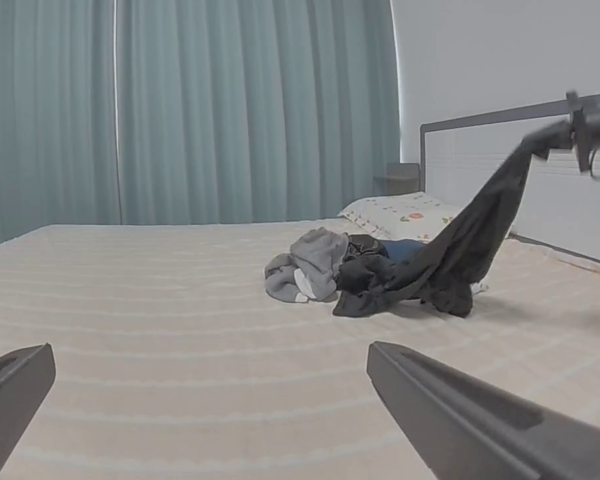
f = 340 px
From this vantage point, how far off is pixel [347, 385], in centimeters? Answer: Estimated at 48.6 cm.
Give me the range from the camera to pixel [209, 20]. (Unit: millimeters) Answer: Depth: 1673 mm.
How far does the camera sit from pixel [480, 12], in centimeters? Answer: 114.2 cm.
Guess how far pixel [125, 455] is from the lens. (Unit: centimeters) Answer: Maybe 31.9 cm.
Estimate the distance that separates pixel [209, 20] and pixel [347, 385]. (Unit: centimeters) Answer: Looks like 196.7 cm.
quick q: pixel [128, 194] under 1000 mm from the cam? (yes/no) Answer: No
